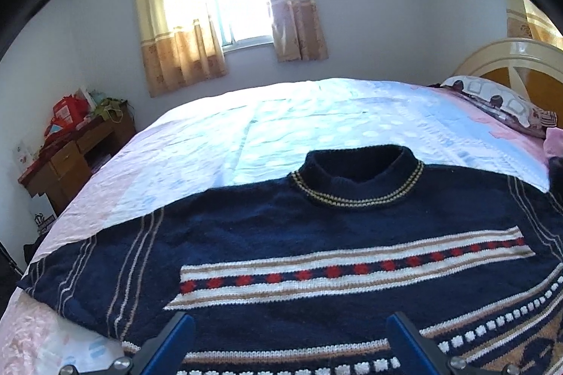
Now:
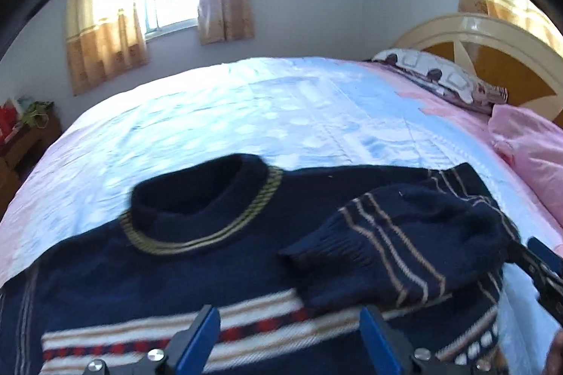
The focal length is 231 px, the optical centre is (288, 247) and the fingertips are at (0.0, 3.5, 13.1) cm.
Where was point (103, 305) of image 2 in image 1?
[272, 243]
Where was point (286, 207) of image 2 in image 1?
[431, 186]
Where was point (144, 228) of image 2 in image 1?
[320, 186]
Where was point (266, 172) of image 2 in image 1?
[415, 161]
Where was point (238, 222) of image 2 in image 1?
[399, 192]
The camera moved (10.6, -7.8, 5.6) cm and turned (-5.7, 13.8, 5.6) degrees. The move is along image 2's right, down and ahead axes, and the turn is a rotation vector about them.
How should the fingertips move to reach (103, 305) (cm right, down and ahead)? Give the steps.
Same point in image 1: (272, 243)
Lens distortion: too large to triangulate
Depth: about 15.9 cm
Right of the camera: about -17.2 cm
Down from the camera: about 5.4 cm
Offset = (right, down, depth) - fingertips = (-17.2, 5.4, 15.9) - (0.0, 3.5, 13.1) = (-17.2, 1.9, 2.8) cm
If I closed now, would that point be between the fingertips? no
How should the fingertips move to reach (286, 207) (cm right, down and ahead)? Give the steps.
Same point in image 1: (431, 186)
Lens distortion: too large to triangulate
Depth: about 20.7 cm
Right of the camera = (x - centre x) * depth / focal length = (286 - 288) * 20.7 / 231 = -0.2 cm
Down from the camera = (y - centre y) * depth / focal length = (207 - 247) * 20.7 / 231 = -3.6 cm
Offset = (right, down, depth) - fingertips = (-0.2, -3.6, 20.7) - (0.0, 3.5, 13.1) = (-0.2, -7.1, 7.6) cm
If I closed now, would that point be between the fingertips? no
